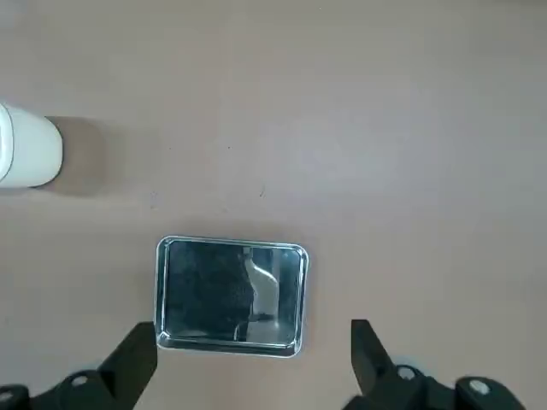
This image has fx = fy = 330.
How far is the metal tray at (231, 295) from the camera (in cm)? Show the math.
Physical span ≈ 26.4 cm
Edge pixels: (155, 290), (304, 301)
Span in pixels = sqrt((304 - 155)^2 + (301 - 290)^2) = 149 px
Depth = focal length * physical span / span in pixels = 330 * 26.4 / 149 = 58.5 cm
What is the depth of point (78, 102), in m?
0.58
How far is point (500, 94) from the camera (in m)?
0.57
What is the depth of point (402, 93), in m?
0.57
